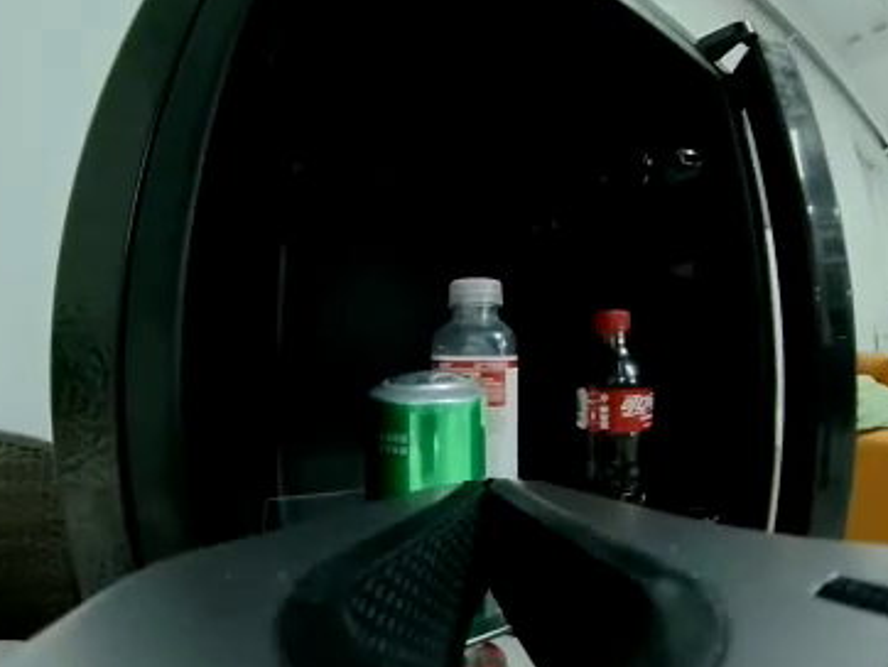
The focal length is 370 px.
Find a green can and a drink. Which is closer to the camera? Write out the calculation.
Green can: at (428, 442), depth ~ 17.5 cm
Drink: at (612, 403), depth ~ 26.6 cm
Comparison: 17.5 < 26.6
Answer: green can
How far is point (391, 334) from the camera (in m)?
0.39
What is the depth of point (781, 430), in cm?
21.4
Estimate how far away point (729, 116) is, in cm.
24.8
